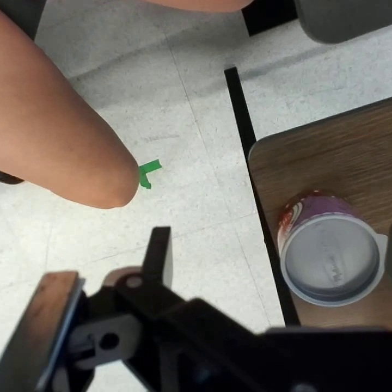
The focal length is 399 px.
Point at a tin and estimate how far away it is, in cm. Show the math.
Pixel: (333, 262)
Endpoints: (280, 270), (373, 230)
Size in pixels = sqrt((373 - 280)^2 + (270 - 230)^2) = 101 px
Physical size: about 5.9 cm
Depth = focal length * physical size / size in pixels = 399 * 5.9 / 101 = 23.3 cm
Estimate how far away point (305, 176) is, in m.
0.307
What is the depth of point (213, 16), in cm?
91.3
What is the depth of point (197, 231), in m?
1.064
